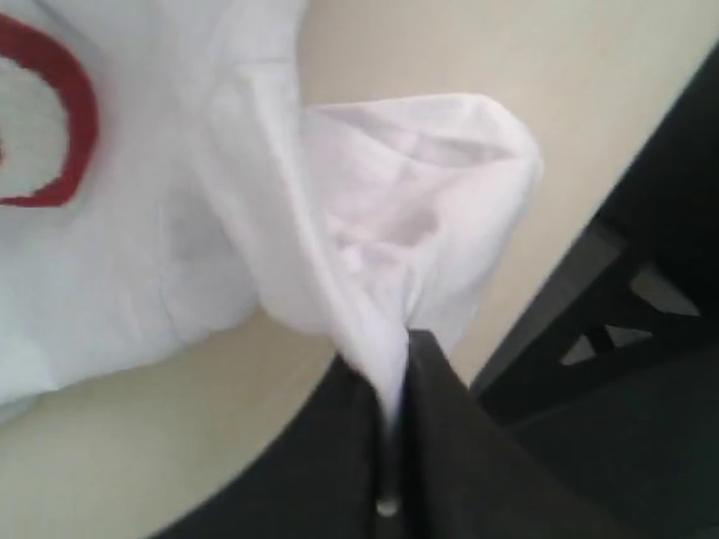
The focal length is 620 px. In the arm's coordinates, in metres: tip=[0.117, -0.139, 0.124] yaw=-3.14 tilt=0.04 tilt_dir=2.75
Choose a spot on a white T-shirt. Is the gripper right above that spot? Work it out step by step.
White T-shirt: pixel (403, 186)
Where the gripper would land: (379, 174)
Error right in the picture ≈ 0.009 m
Error up in the picture ≈ -0.004 m
Picture right, in the arm's axes = (cos(yaw), sin(yaw)) = (cos(-3.14), sin(-3.14)) = (-1.000, -0.002)
Picture up, in the arm's axes = (-sin(yaw), cos(yaw)) = (0.002, -1.000)
Move = error right × picture right + error up × picture up = 0.009 × (-1.000, -0.002) + (-0.004) × (0.002, -1.000) = (-0.009, 0.004) m
Target = tip + move = (0.117, -0.139) + (-0.009, 0.004) = (0.108, -0.135) m
Distance to move = √((-0.009)² + 0.004²) = 0.010 m
Lined up (within 0.02 m)? 0.010 < 0.02, so yes
